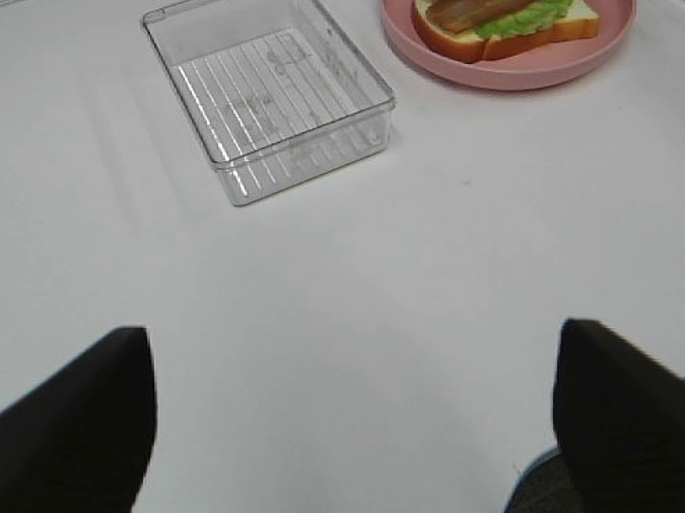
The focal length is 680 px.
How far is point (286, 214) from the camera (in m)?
0.47
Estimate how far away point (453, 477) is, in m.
0.35
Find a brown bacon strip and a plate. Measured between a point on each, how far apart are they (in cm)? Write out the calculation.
Brown bacon strip: pixel (457, 13), depth ≈ 55.0 cm
Plate: pixel (550, 64), depth ≈ 54.4 cm
Gap in the image plane ≈ 8.4 cm
Depth gap = 55.0 - 54.4 = 0.6 cm
Distance = sqrt(gap in the image plane^2 + depth gap^2) = sqrt(8.4^2 + 0.6^2) = 8.4 cm
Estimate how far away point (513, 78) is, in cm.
51.6
